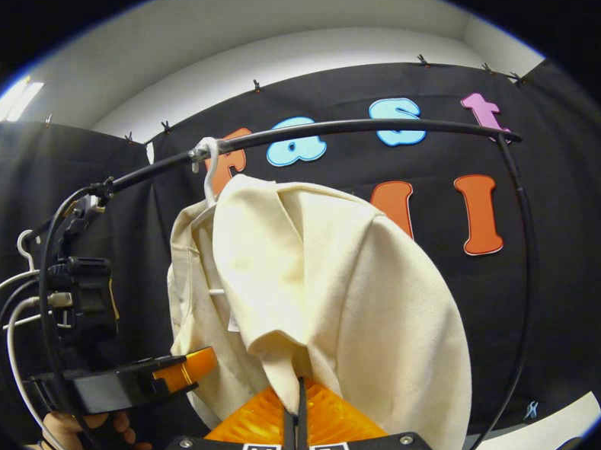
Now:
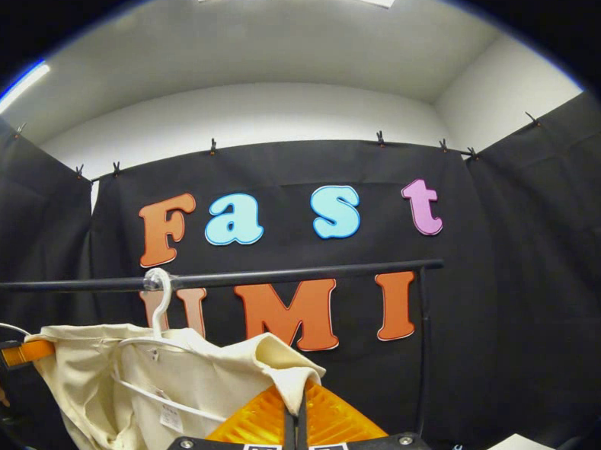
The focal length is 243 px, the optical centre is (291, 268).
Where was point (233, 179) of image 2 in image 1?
[285, 106]
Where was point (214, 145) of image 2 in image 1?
[257, 85]
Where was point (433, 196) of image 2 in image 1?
[495, 108]
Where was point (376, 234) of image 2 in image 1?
[446, 141]
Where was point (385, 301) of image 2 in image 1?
[468, 210]
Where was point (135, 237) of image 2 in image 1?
[199, 180]
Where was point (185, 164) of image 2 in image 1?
[233, 105]
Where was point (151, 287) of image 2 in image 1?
[198, 155]
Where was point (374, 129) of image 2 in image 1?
[413, 54]
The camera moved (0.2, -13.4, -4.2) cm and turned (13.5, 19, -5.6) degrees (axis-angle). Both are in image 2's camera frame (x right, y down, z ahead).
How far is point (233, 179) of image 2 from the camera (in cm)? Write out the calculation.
In image 1: (285, 106)
Lens distortion: too large to triangulate
Depth by eye ≈ 97.5 cm
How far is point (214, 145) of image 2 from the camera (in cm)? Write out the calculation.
In image 1: (257, 85)
Lens distortion: too large to triangulate
Depth by eye ≈ 103.4 cm
